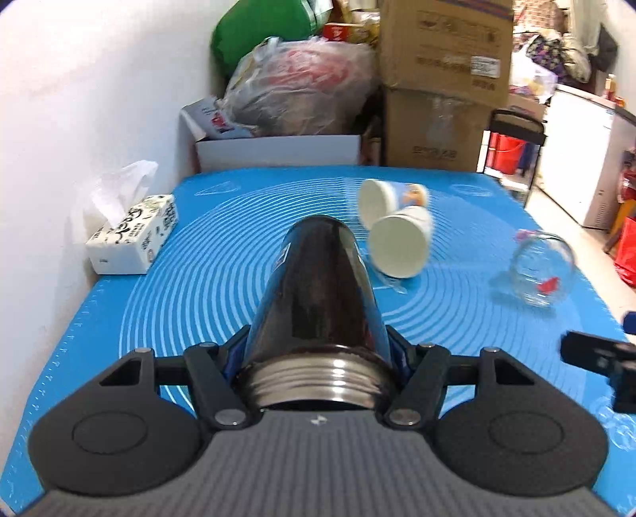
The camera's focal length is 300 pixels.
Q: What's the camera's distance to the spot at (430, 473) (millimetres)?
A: Around 41 mm
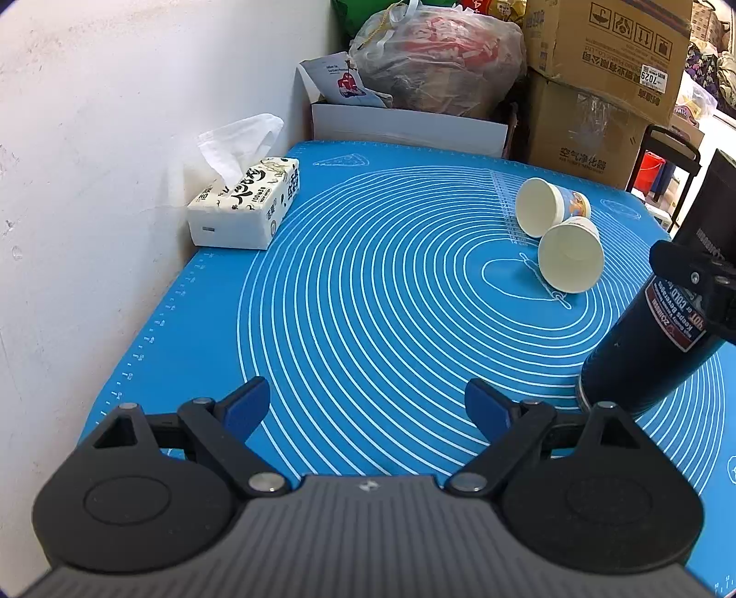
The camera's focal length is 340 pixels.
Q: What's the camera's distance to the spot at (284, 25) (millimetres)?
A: Around 414 mm
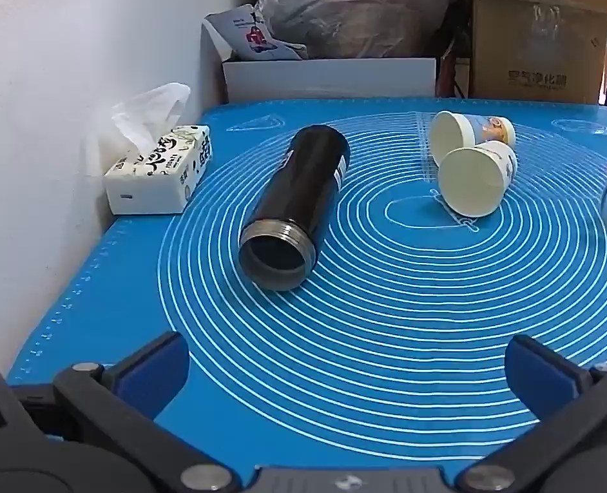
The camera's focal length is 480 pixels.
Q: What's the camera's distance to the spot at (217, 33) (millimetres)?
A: Around 769 mm
